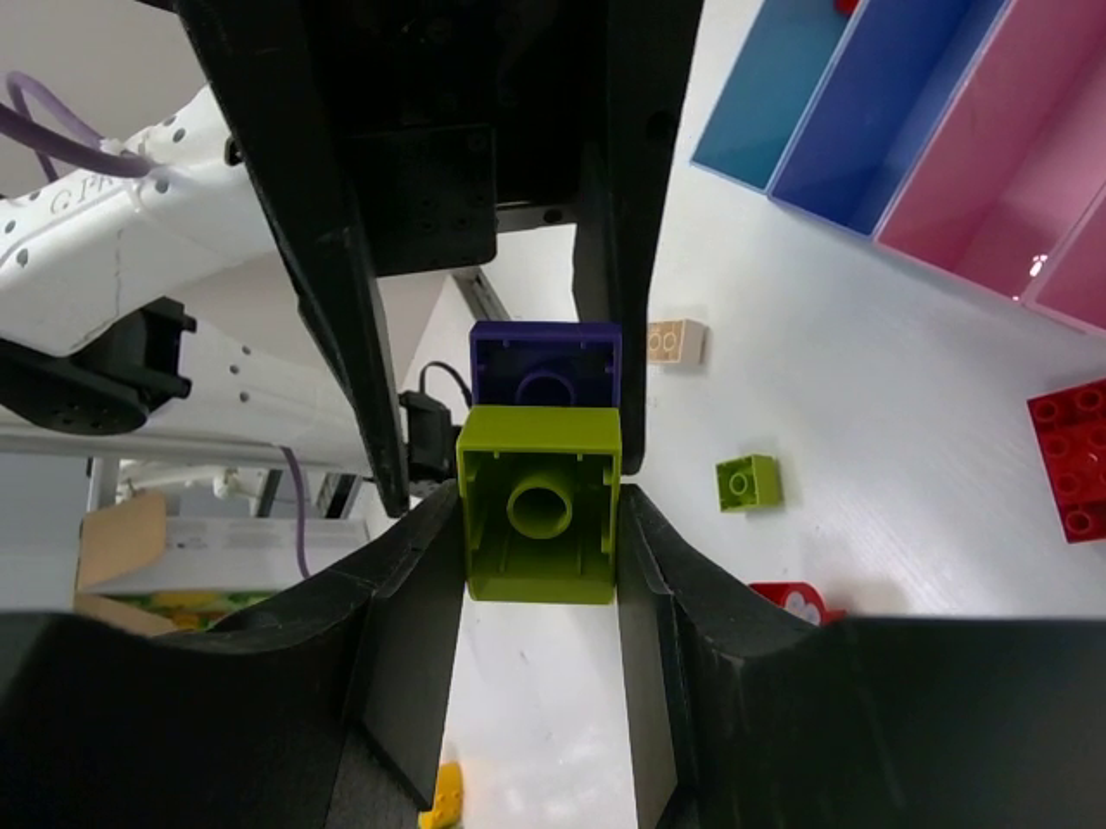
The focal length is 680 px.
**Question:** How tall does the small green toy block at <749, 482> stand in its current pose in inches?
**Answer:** 0.8 inches

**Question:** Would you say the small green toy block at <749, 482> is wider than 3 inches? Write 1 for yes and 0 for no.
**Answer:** 0

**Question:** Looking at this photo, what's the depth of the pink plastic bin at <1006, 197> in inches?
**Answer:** 12.9 inches

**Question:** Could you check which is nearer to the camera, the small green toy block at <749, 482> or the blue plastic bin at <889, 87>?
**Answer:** The blue plastic bin

